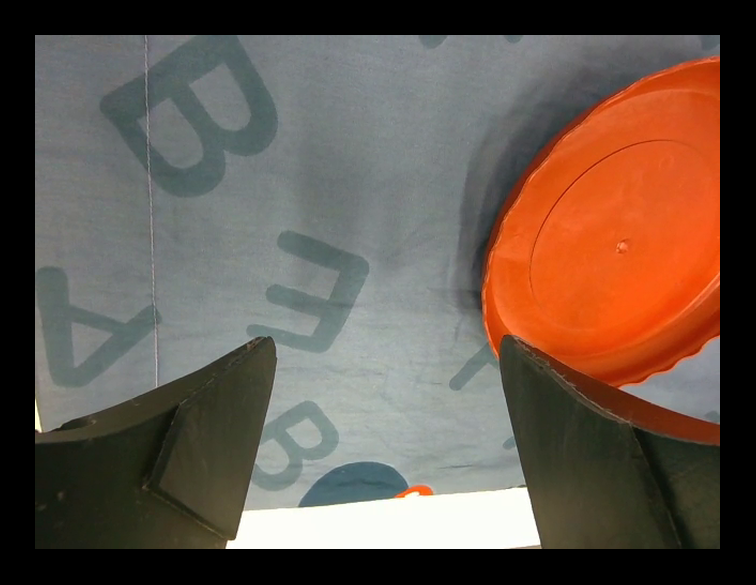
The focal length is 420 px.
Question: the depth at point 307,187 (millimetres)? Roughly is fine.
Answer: Approx. 174mm

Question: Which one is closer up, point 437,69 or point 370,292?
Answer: Point 437,69

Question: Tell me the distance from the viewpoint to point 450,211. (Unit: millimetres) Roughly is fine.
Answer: Approx. 193mm

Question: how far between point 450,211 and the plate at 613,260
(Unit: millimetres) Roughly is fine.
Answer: Approx. 98mm

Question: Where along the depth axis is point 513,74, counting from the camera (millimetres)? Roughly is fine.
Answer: Approx. 172mm

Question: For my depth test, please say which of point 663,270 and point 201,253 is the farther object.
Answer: Point 663,270

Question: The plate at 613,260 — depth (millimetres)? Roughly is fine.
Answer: Approx. 222mm

